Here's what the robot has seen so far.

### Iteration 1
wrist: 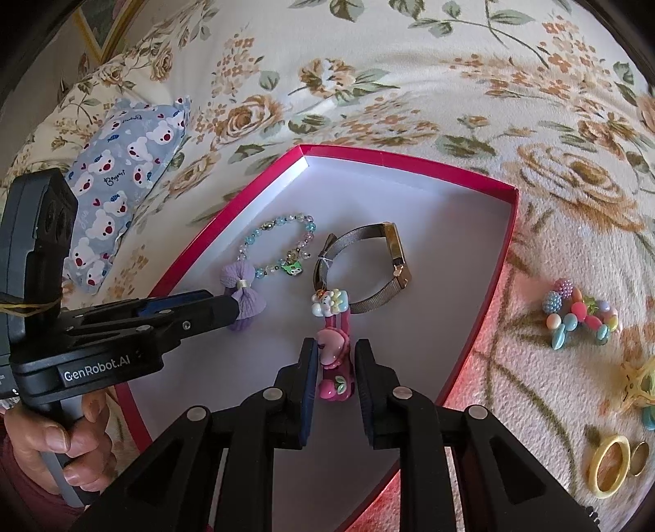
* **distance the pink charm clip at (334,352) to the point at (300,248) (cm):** 9.3
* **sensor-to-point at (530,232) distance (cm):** 13.4
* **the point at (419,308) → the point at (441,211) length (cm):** 7.8
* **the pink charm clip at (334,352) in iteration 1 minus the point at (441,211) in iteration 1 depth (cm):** -4.6

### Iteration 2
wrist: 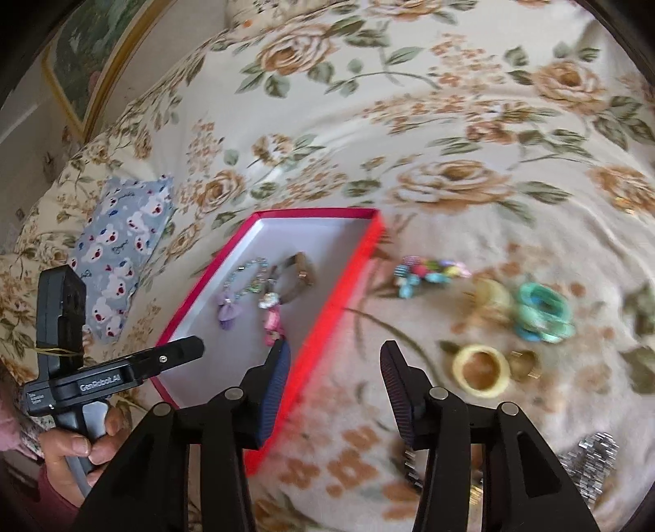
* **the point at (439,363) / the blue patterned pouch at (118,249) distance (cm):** 77.8

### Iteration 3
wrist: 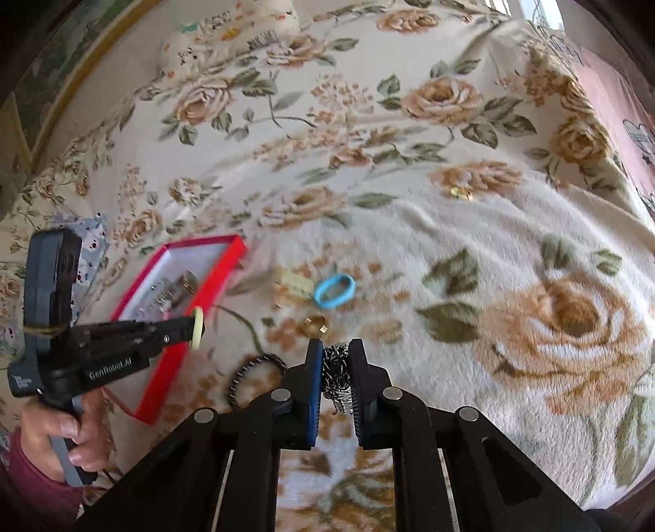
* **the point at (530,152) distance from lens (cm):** 32.4
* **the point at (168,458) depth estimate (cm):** 4.4
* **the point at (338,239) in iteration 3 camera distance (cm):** 29.7
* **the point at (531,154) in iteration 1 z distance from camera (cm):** 16.1
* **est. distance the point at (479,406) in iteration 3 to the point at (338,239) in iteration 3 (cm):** 23.1
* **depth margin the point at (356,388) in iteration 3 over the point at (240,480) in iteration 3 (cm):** 4.1
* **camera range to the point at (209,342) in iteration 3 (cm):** 25.0
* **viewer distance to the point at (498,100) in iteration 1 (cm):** 21.9
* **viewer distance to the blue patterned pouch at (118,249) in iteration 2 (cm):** 51.5
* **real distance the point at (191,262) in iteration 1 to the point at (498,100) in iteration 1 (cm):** 41.9
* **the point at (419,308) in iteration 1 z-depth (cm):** 13.4
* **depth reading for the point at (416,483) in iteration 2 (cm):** 10.7
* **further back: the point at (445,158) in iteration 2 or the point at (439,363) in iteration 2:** point at (445,158) in iteration 2
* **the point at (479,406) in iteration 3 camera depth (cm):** 12.9
